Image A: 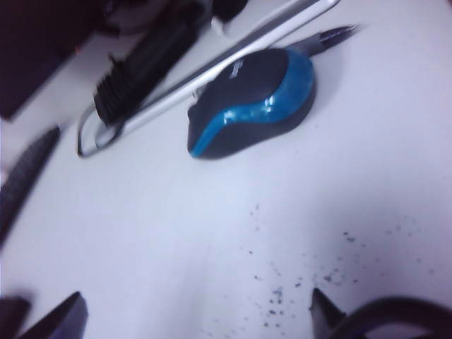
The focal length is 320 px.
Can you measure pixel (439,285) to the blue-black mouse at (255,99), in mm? 121
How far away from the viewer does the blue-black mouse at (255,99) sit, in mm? 180
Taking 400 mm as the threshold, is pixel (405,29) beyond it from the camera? No
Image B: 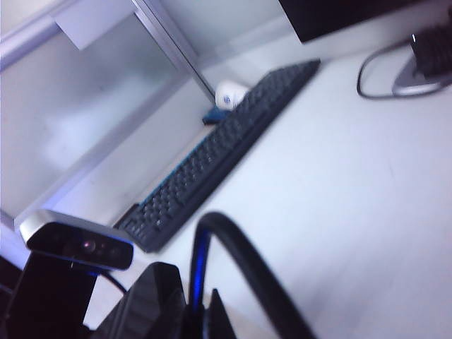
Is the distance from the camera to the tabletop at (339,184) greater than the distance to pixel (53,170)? No
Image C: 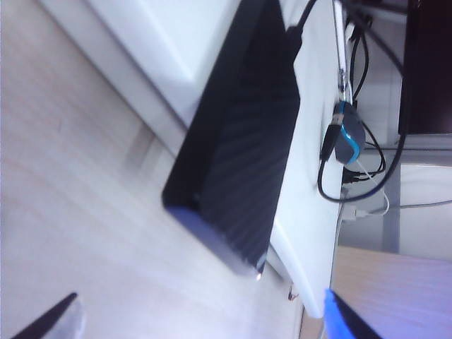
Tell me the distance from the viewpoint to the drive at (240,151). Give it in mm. 123
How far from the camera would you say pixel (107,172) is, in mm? 153
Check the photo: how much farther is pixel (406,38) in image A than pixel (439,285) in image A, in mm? 67
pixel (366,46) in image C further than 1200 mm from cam No
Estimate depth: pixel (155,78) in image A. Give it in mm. 381
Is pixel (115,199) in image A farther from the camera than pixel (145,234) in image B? No
